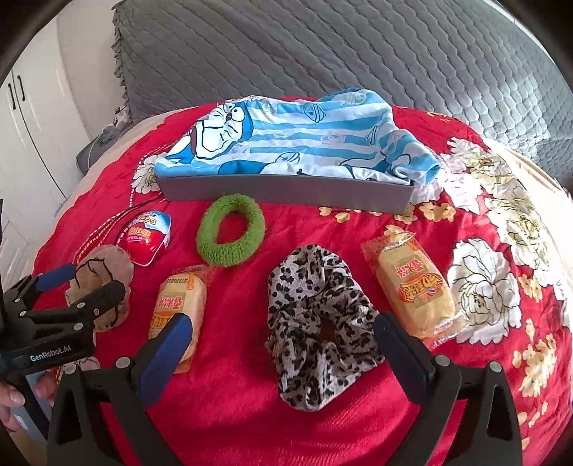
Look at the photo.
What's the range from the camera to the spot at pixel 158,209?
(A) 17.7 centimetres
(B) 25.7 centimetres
(B)
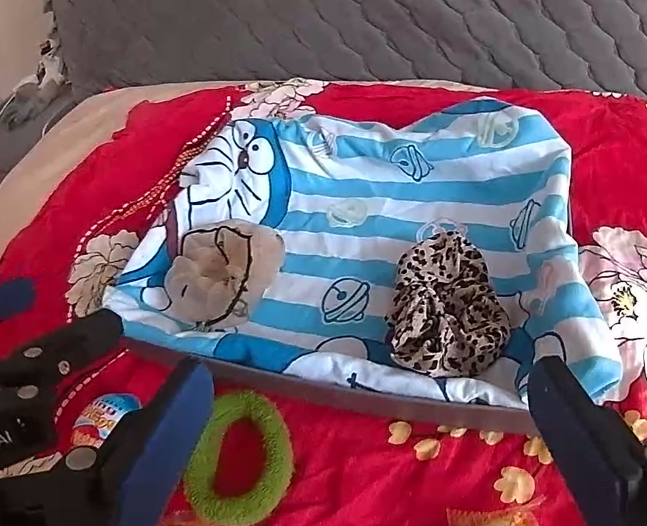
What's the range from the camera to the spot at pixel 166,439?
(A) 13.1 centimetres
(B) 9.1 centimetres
(B)
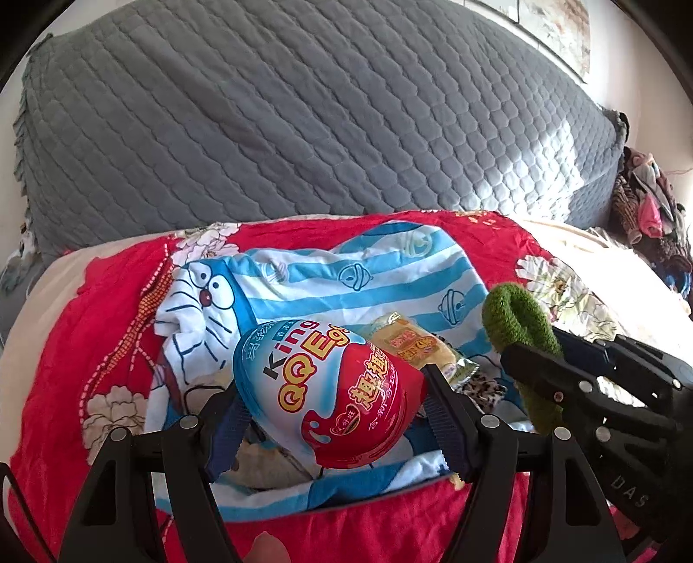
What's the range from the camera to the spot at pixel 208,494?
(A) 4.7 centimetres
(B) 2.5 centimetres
(A)
